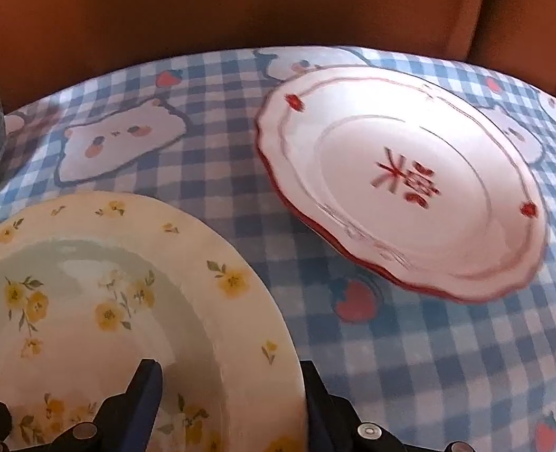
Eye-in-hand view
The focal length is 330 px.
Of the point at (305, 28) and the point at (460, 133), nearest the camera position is the point at (460, 133).
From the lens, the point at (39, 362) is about 4 inches away.
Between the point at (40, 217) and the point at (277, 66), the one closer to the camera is the point at (40, 217).
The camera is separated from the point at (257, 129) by 6 inches.
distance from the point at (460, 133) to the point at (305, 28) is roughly 7 inches
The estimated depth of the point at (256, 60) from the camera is 10 inches.
